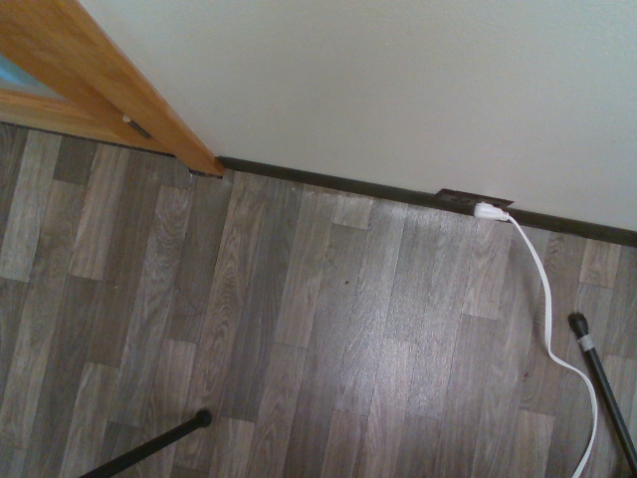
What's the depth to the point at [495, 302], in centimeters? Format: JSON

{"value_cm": 111.8}

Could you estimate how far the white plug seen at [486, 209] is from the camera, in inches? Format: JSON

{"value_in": 41.4}

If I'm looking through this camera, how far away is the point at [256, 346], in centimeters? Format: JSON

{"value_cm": 112.7}

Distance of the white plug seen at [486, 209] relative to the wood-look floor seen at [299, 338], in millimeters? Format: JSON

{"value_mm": 411}

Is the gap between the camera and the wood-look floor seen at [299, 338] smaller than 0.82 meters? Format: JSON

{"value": false}

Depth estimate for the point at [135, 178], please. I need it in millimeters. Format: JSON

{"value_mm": 1153}

